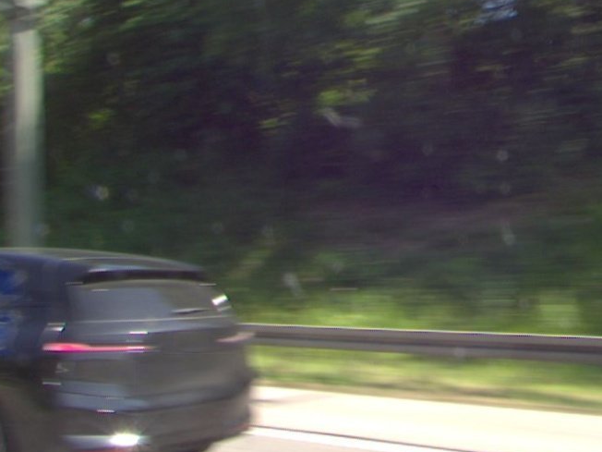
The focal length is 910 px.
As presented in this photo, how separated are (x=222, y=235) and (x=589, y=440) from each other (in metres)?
15.2

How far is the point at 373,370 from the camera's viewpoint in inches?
585

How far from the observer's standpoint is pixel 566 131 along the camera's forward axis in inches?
770

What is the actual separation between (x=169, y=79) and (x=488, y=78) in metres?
10.1

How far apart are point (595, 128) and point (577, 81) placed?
1.53m

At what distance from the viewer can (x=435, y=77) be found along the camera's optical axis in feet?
72.7

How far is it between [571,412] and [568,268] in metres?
6.42

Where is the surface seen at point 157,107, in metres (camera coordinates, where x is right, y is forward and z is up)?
(-4.16, 28.13, 3.38)

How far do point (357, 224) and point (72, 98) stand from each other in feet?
50.2

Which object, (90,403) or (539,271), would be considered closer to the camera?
(90,403)

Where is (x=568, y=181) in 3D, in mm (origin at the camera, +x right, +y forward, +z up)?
(5746, 18970, 937)

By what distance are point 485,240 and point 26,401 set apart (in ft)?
44.0

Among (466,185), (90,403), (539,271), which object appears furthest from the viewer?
(466,185)

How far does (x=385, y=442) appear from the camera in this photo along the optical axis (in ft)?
26.8

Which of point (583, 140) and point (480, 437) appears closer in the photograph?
point (480, 437)

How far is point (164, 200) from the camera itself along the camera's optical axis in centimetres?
2644

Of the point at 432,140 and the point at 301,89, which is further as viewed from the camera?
the point at 301,89

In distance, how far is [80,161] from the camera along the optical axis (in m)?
30.9

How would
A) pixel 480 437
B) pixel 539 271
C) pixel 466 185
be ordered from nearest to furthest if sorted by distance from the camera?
pixel 480 437 < pixel 539 271 < pixel 466 185

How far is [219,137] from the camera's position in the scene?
27090mm

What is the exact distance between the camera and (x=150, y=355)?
5.28 m

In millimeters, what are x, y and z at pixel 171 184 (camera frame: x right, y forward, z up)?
(-3555, 26447, 1102)

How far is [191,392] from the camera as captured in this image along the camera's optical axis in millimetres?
5287
